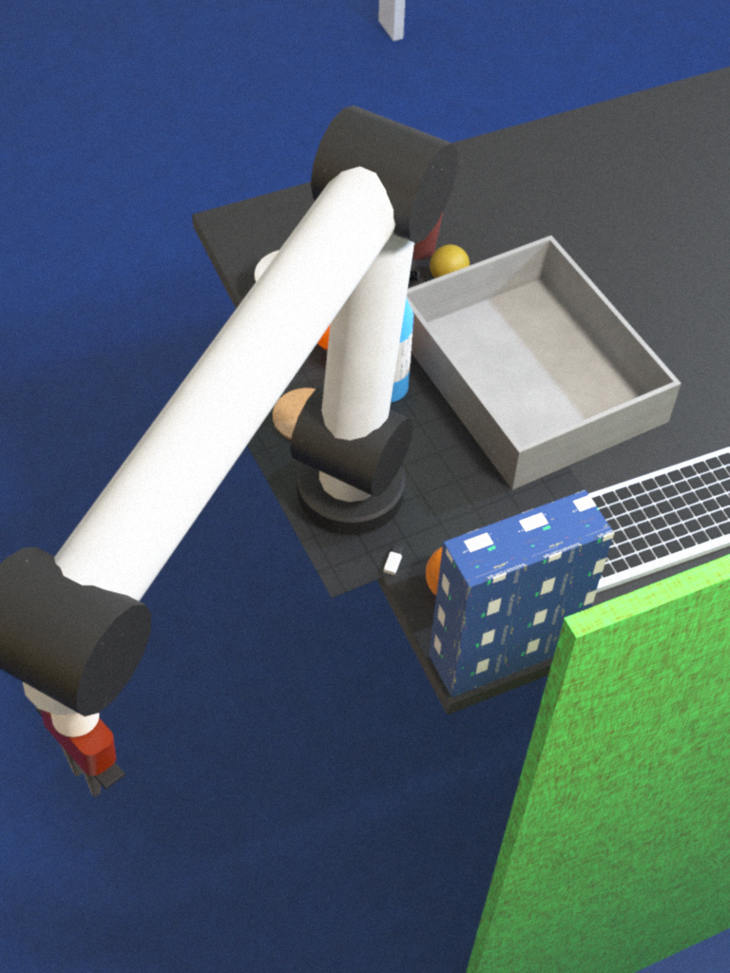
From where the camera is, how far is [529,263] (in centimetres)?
189.9

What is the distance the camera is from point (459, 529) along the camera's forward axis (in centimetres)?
167.9

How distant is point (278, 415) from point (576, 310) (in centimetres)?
45.5

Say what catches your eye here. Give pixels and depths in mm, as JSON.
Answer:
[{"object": "plug", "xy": [393, 560], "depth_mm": 1641}, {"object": "ball", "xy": [448, 260], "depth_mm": 1890}]

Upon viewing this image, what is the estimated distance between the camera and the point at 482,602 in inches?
54.55

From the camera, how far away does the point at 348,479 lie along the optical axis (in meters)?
1.593

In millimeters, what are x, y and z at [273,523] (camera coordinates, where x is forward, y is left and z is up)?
(2800, 192, -77)

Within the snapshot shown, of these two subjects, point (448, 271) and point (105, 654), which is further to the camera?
point (448, 271)

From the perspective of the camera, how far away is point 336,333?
1.473m

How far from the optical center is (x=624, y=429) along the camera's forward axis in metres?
1.743

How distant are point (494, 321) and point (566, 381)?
5.65 inches

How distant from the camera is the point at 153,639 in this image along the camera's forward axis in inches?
103.50

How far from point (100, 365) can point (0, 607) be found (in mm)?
2020

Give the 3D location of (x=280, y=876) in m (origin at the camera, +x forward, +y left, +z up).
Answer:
(2.354, 0.148, -0.687)

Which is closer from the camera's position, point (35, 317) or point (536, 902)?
point (536, 902)

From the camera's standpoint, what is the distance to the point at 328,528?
65.61 inches

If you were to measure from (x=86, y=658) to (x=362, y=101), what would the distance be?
2835 mm

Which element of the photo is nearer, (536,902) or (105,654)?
(105,654)
